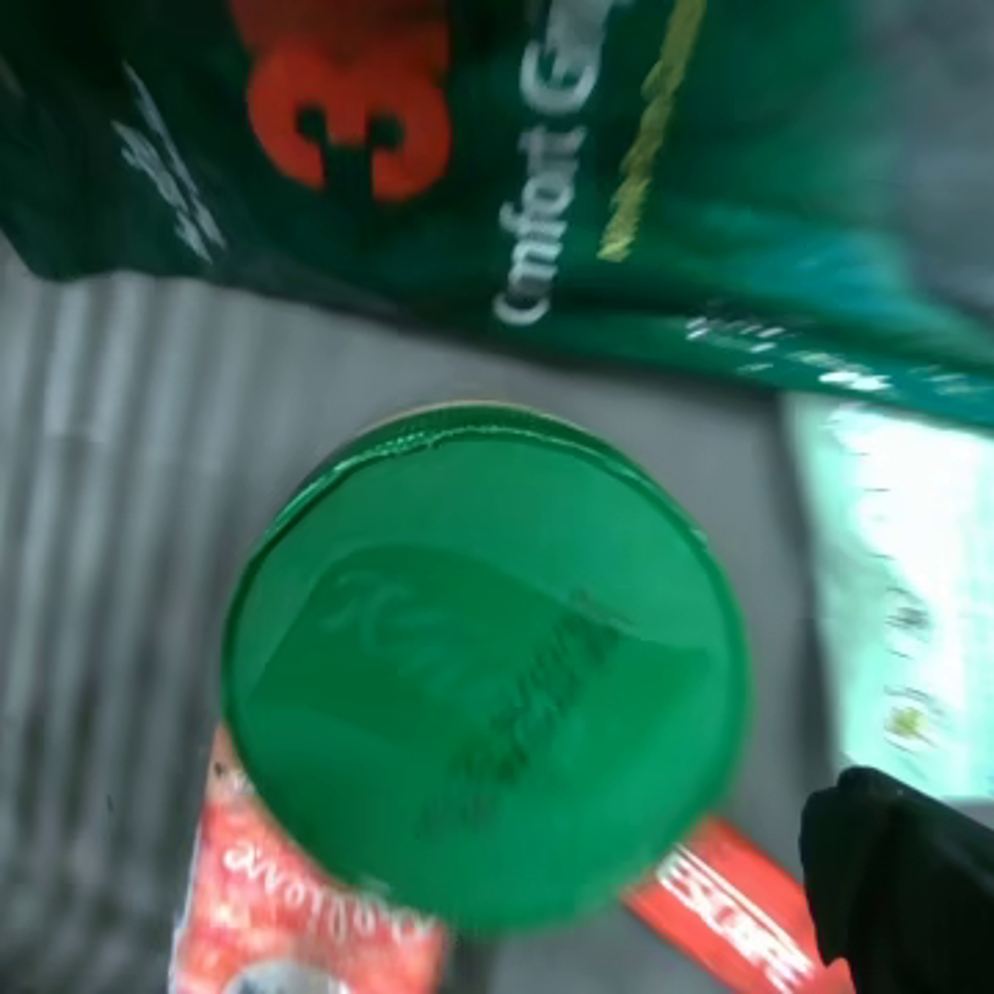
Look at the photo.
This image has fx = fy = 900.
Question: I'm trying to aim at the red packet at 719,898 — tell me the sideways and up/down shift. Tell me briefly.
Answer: That's 6.9cm to the right and 8.8cm down.

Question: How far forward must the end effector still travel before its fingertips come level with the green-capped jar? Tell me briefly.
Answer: 1.8cm more.

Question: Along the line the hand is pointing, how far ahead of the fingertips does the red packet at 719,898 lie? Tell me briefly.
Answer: I'd say 6.2cm.

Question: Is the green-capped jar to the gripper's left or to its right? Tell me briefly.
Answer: Right, no doubt.

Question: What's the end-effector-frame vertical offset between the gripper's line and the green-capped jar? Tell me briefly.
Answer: Approximately 0.4cm up.

